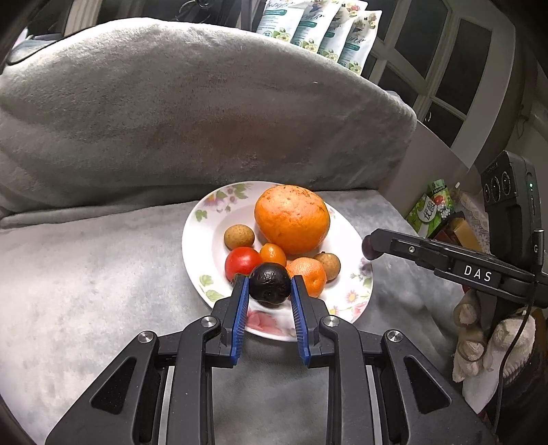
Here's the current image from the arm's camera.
Input: Report the depth value at the surface at column 197, row 122. A rough figure will do. Spell it out.
Output: Seven inches.
Input: What is the depth value of the surface at column 436, row 335? A rough figure will do. Spell it out.
Output: Seven inches.
Input: The surface at column 122, row 289 and the surface at column 197, row 122: distance? A rough figure will do. Spell it out.
Output: Six inches.
Input: What's the range from the camera to the surface at column 358, row 285? A rough figure will do. Spell it out.
Output: Seven inches.
Input: Straight-line distance, the surface at column 436, row 335 to the surface at column 358, row 285? A rough figure will do. Spell it out.
Output: Six inches.
Input: Give an estimate of the distance between the surface at column 272, row 57 and the surface at column 143, row 138. A rough figure will do. Spell it out.
Output: Six inches.
Input: does the surface at column 272, row 57 sit further than 13 inches away from the lens
Output: No.
Input: how far away is the surface at column 143, row 138 from the camera in this shot
A rough figure will do. Spell it out.
Output: Six inches.
